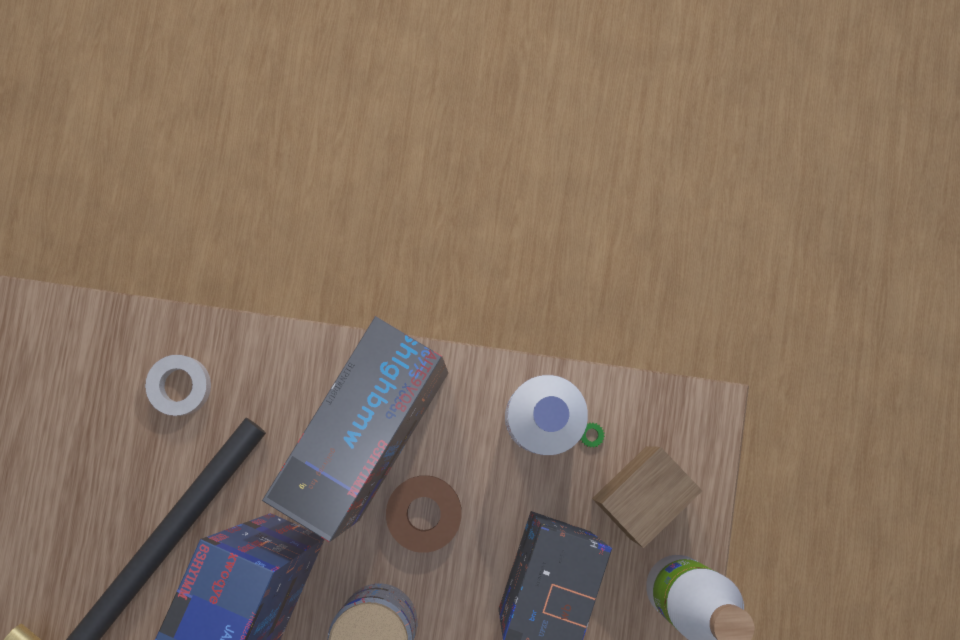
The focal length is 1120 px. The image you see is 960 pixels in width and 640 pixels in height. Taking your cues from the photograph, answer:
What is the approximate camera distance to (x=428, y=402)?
1.04 meters

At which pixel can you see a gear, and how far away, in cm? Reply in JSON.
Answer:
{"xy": [597, 440], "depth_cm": 106.6}

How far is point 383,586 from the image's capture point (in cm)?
103.4

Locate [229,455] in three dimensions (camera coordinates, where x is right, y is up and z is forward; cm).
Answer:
(-23.5, -12.7, 104.6)

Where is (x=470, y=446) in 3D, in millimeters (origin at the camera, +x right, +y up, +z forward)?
(-9, -122, 1073)

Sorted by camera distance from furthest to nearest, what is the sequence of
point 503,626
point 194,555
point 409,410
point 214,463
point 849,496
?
point 849,496, point 214,463, point 503,626, point 409,410, point 194,555

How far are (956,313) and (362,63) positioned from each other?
3.453ft

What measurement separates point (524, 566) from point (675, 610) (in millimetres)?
129

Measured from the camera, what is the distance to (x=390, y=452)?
0.92m

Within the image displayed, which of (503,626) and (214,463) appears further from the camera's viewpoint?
(214,463)

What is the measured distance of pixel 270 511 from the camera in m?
1.07

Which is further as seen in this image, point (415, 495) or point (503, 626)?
point (415, 495)

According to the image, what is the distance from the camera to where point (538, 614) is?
891 millimetres

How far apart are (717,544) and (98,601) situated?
58.4 centimetres

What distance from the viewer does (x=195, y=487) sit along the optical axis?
104.4 centimetres

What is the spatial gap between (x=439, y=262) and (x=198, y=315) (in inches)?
29.96

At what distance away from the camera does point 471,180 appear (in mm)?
1826

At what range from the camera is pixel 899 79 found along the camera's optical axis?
1.85 metres
